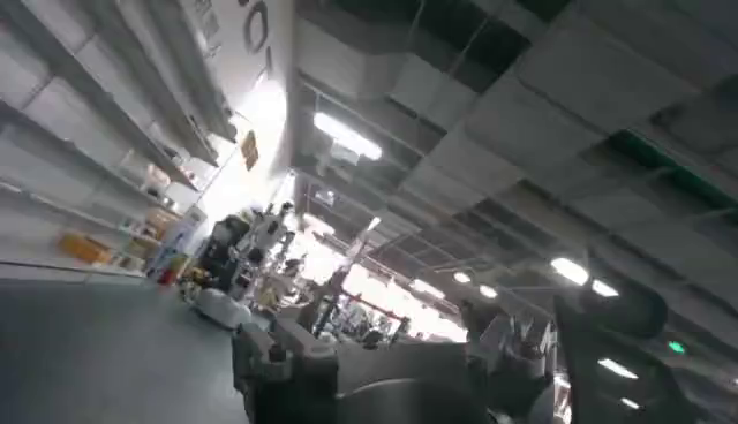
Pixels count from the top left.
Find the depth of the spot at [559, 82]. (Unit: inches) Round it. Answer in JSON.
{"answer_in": 118}
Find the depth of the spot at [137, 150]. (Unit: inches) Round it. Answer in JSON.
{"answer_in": 114}
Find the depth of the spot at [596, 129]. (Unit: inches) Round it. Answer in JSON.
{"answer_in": 126}
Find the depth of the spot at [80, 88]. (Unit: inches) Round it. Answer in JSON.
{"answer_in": 79}
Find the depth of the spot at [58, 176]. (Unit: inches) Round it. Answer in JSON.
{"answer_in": 90}
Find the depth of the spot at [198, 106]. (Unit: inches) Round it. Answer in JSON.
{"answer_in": 139}
